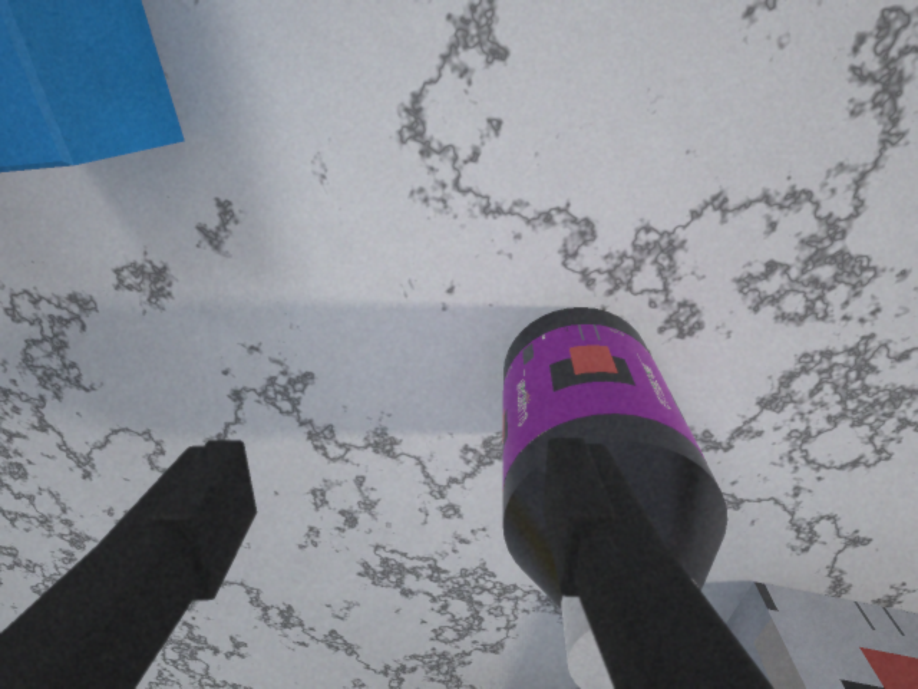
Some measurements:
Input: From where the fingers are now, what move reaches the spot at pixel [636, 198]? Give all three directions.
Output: It's 7.1 cm to the right, 3.5 cm up and 10.0 cm forward.
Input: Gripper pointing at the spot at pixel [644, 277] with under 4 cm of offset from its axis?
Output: No
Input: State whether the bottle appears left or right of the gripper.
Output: I'm going with right.
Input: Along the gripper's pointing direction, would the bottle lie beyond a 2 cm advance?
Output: Yes
